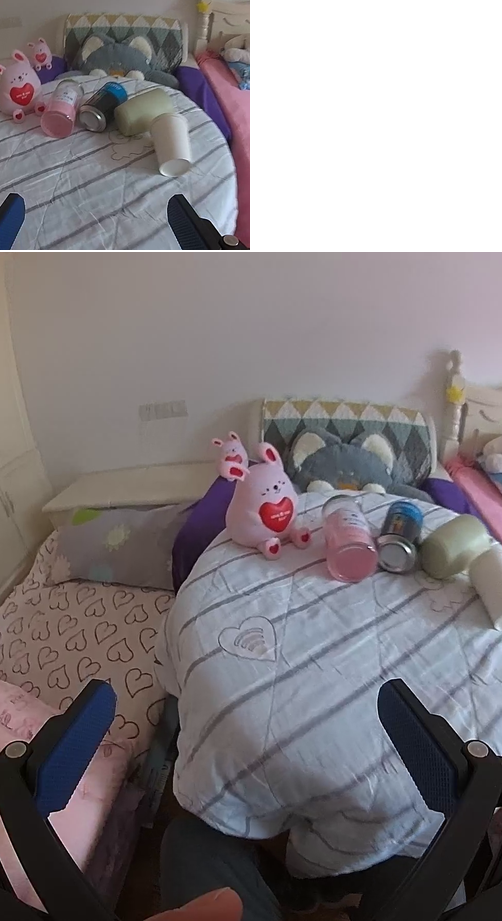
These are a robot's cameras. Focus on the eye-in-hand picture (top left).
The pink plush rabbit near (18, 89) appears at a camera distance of 46 cm.
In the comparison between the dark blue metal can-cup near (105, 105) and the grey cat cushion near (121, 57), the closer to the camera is the dark blue metal can-cup.
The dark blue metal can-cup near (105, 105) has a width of 6 cm.
